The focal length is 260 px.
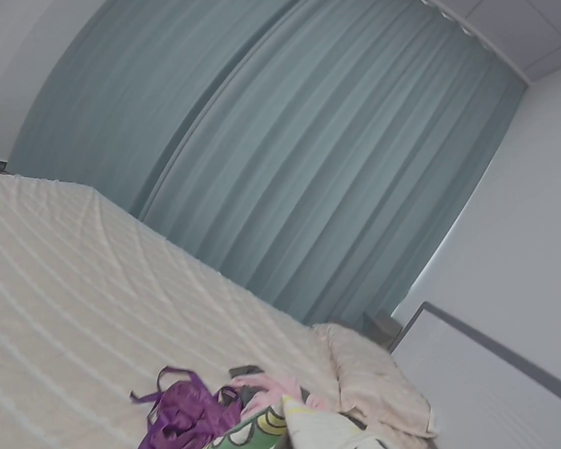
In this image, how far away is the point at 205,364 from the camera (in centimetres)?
56.2

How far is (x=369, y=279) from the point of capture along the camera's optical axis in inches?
63.62

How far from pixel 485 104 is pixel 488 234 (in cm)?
114.3

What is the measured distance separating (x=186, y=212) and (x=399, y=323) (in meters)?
1.481

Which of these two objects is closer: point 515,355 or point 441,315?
point 515,355

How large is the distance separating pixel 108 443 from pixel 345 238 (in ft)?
4.860

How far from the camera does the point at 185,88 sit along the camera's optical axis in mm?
1654

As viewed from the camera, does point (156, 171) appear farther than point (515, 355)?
Yes

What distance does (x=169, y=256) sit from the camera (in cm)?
112.2

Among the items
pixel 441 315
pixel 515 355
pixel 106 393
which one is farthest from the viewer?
pixel 441 315

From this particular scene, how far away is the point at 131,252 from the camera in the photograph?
933 mm

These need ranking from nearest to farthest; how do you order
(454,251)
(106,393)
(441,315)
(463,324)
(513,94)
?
1. (106,393)
2. (463,324)
3. (441,315)
4. (454,251)
5. (513,94)

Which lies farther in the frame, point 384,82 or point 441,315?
point 384,82

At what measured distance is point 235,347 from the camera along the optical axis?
706 millimetres

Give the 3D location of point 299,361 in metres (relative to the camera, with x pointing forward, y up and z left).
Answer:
(0.814, -0.468, -0.056)

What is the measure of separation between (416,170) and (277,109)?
0.950 meters

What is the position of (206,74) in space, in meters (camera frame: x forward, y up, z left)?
(1.652, 0.989, 0.490)

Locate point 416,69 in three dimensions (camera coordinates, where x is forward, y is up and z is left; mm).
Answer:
(1596, 1129, -887)

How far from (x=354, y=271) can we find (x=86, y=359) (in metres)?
1.482

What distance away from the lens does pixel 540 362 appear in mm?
468

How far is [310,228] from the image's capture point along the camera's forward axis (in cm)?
157.4

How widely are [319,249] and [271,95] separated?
3.301 ft

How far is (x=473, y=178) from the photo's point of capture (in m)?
1.548
